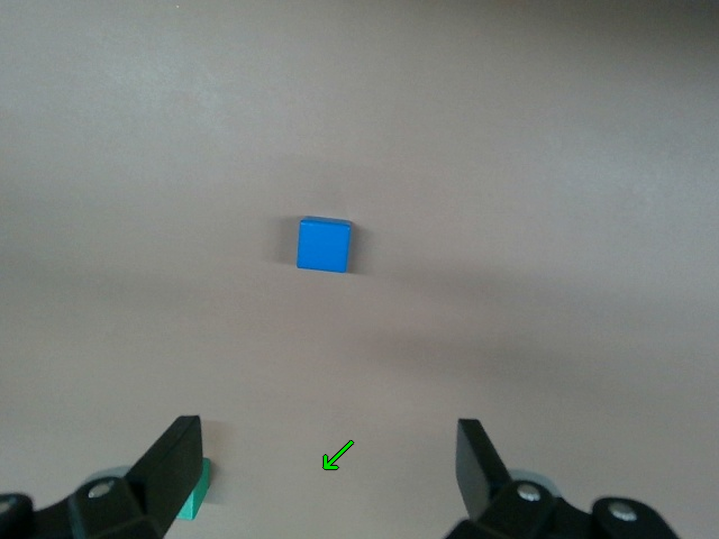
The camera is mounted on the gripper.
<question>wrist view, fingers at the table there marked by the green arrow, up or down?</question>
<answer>Down</answer>
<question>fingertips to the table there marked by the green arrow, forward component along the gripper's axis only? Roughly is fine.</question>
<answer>36 cm</answer>
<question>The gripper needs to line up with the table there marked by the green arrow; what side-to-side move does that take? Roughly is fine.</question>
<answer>Left by 3 cm</answer>
